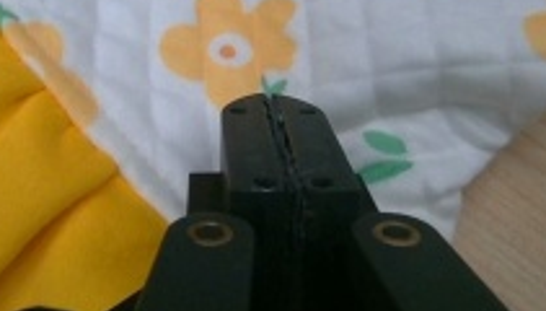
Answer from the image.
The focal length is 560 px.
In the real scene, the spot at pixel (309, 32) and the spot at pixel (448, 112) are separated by 1 inch, point to point.
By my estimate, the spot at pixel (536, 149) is 5 inches from the camera.
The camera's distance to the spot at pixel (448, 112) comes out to 4 inches.
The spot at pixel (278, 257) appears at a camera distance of 3 inches.
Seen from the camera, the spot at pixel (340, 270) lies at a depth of 3 inches.
